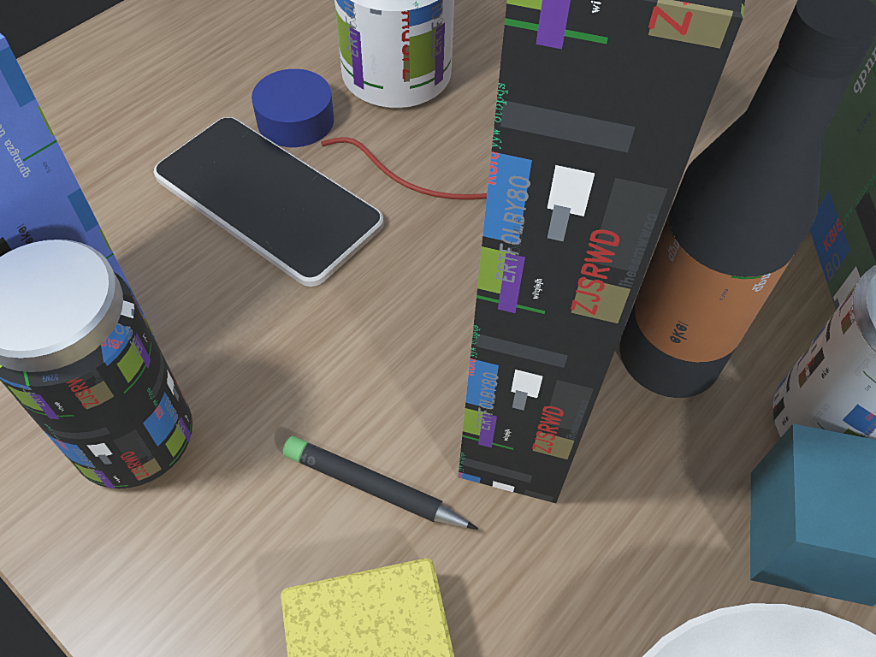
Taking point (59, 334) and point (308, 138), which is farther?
point (308, 138)

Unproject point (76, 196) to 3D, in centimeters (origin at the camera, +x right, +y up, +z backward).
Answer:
(-16.7, 6.1, -37.4)

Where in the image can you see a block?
[816,515]

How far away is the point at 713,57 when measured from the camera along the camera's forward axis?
19.1 cm

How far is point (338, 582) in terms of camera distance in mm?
377

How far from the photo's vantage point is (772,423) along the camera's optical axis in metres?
0.457

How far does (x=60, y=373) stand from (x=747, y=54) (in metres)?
0.550

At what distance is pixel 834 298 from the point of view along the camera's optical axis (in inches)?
19.75

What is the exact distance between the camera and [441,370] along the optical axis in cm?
47.1

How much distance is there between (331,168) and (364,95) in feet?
0.217

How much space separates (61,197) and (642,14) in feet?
0.929

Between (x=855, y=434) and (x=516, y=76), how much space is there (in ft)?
0.940

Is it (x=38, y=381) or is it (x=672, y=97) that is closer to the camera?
(x=672, y=97)

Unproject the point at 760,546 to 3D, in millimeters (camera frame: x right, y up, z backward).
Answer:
(160, -108, -403)

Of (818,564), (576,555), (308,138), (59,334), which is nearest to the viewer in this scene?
(59,334)

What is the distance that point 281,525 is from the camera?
41.9cm

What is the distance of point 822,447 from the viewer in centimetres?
38.4

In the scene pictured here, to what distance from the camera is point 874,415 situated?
38.0 cm

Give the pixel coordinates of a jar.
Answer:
(88,364)
